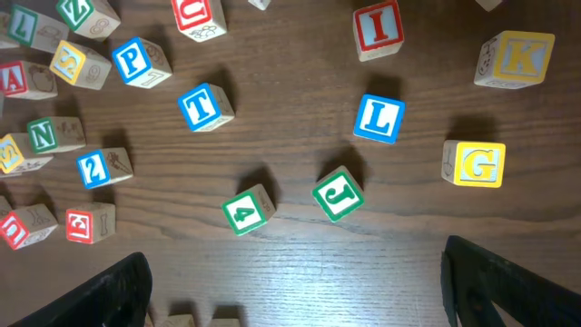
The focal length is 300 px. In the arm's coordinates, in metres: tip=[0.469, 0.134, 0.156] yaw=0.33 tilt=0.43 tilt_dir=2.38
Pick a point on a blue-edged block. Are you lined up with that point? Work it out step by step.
Blue-edged block: pixel (382, 110)
Where the gripper would land: (324, 199)
Gap right in the picture ≈ 0.042 m
Gap up in the picture ≈ 0.066 m
Picture right, in the arm's axes = (cos(yaw), sin(yaw)) = (cos(0.33), sin(0.33)) = (0.946, 0.324)
Picture up, in the arm's axes = (-sin(yaw), cos(yaw)) = (-0.324, 0.946)
Move = gap right × picture right + gap up × picture up = 0.042 × (0.946, 0.324) + 0.066 × (-0.324, 0.946) = (0.018, 0.076) m
Target = tip + move = (0.469, 0.134) + (0.018, 0.076) = (0.487, 0.210) m
Length of the move = √(0.018² + 0.076²) = 0.078 m
Lined up (within 0.02 m)? 0.078 ≥ 0.02, so no
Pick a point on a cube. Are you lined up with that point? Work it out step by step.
Cube: pixel (515, 54)
Where the gripper would land: (324, 199)
Gap right in the picture ≈ 0.122 m
Gap up in the picture ≈ 0.100 m
Picture right, in the arm's axes = (cos(yaw), sin(yaw)) = (cos(0.33), sin(0.33)) = (0.946, 0.324)
Picture up, in the arm's axes = (-sin(yaw), cos(yaw)) = (-0.324, 0.946)
Move = gap right × picture right + gap up × picture up = 0.122 × (0.946, 0.324) + 0.100 × (-0.324, 0.946) = (0.083, 0.134) m
Target = tip + move = (0.469, 0.134) + (0.083, 0.134) = (0.552, 0.268) m
Length of the move = √(0.083² + 0.134²) = 0.158 m
Lined up (within 0.02 m)? 0.158 ≥ 0.02, so no
